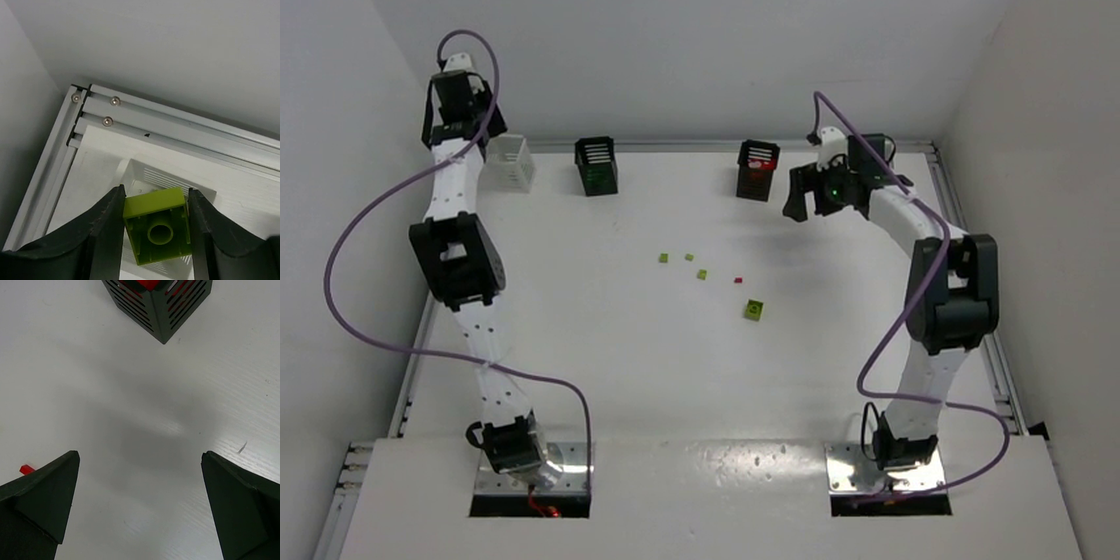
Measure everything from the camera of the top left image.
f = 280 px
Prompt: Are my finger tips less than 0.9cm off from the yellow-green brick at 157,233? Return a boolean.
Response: False

